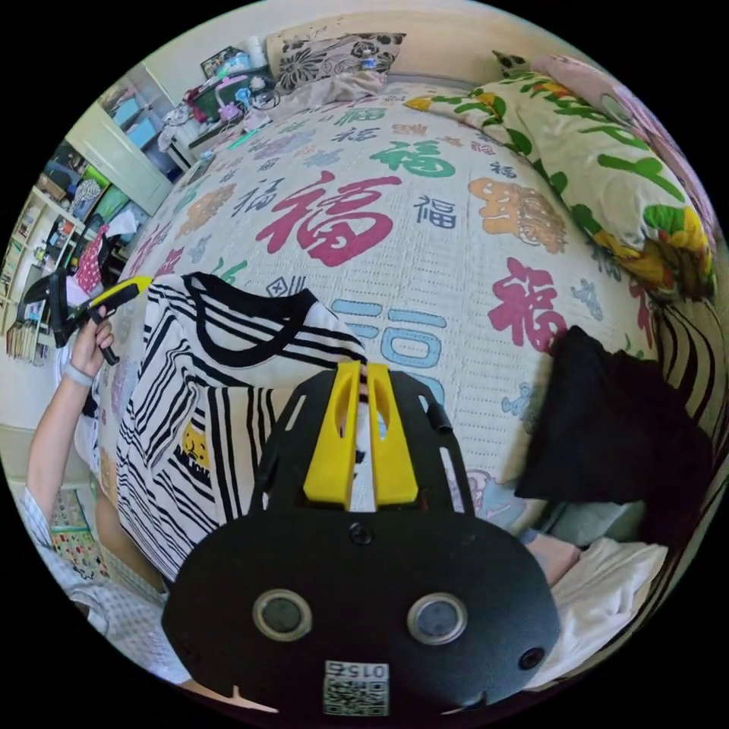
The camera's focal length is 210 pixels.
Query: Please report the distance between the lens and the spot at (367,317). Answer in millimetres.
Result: 203
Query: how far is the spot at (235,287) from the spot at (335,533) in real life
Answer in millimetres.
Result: 279
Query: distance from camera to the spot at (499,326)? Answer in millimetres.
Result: 187
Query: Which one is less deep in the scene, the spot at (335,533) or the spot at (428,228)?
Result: spot at (335,533)
